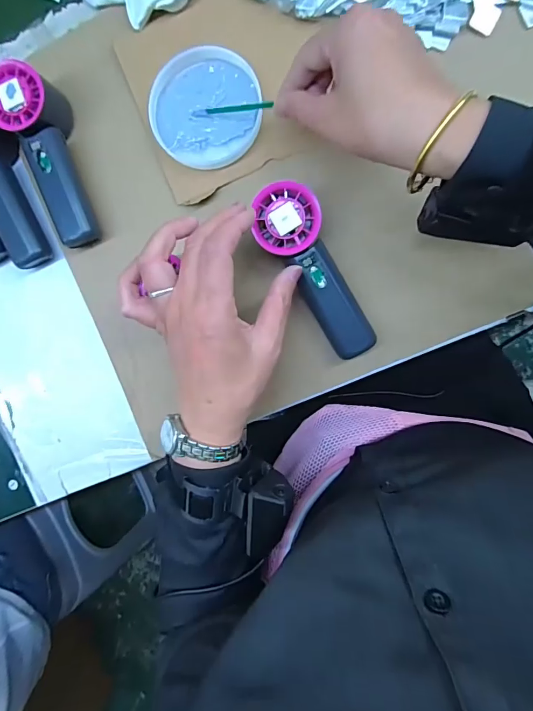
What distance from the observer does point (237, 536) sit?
0.331 metres

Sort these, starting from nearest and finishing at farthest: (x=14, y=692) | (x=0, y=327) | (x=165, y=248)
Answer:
1. (x=165, y=248)
2. (x=0, y=327)
3. (x=14, y=692)

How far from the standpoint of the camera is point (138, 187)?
0.388 meters

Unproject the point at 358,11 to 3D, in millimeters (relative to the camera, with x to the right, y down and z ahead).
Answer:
(54, -202, 225)

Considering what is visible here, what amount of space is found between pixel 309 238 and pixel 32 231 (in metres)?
0.265

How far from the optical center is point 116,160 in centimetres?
38.4

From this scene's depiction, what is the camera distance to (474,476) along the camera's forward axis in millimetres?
245

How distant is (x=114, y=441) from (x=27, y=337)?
0.464 feet

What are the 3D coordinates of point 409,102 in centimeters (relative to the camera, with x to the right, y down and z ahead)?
(8.1, -14.5, 22.3)

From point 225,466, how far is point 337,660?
13.8cm

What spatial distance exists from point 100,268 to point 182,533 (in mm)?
253

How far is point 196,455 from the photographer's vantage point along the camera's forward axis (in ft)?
0.964

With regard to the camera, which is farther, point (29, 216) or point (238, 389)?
point (29, 216)

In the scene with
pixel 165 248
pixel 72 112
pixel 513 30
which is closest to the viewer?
pixel 165 248

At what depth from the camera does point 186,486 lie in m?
0.305

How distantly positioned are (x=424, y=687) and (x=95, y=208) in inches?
16.41

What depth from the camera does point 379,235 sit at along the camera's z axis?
0.377m

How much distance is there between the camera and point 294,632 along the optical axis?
204 millimetres

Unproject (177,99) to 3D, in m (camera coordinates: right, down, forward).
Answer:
(-0.082, -0.236, 0.353)

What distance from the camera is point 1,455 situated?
426mm

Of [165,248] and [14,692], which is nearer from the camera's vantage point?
[165,248]

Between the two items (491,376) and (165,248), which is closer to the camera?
(165,248)

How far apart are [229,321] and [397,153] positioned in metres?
0.145
